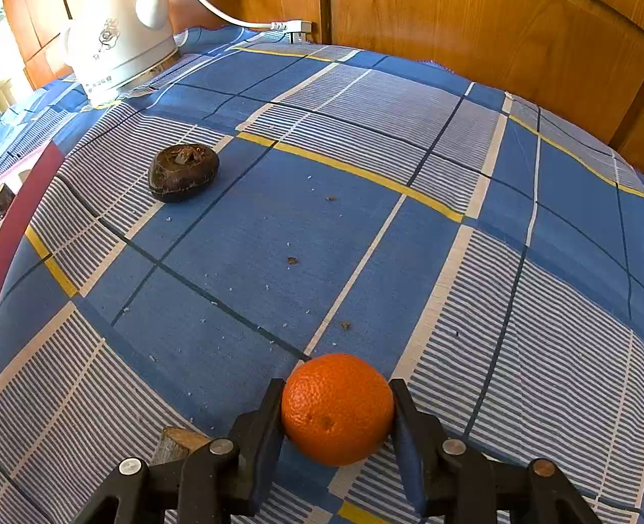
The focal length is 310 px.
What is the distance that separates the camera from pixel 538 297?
13.5cm

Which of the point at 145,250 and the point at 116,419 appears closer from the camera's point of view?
the point at 116,419

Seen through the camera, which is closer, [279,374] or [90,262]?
[279,374]

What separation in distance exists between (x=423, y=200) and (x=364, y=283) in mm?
65

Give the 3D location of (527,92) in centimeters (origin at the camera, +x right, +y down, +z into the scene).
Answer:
(22.7, -20.5, 26.1)

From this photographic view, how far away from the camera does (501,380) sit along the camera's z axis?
0.114 metres

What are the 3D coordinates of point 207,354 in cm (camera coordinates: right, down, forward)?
(-5.1, 3.9, 12.7)

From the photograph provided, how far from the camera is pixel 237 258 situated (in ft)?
0.504

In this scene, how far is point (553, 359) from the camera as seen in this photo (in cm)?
11.6

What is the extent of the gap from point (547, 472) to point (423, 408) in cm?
6.3

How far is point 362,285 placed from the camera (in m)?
0.143

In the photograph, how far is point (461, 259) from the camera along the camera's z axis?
148 mm

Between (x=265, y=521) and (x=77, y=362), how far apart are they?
4.92 inches

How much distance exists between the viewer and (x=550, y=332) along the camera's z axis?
0.124 meters

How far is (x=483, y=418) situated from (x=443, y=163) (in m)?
0.154

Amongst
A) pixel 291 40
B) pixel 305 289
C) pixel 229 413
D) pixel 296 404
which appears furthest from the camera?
pixel 291 40

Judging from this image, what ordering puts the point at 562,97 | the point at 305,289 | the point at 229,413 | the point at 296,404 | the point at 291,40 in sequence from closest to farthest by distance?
the point at 296,404, the point at 229,413, the point at 305,289, the point at 562,97, the point at 291,40

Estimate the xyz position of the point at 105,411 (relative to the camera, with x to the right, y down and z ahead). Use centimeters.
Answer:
(-10.5, 6.6, 11.0)

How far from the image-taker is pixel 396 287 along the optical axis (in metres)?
0.142

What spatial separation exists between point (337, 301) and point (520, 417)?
0.328 ft

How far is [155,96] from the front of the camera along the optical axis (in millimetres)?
263

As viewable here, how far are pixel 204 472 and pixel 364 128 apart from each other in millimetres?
217

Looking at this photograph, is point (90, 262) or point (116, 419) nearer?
point (116, 419)
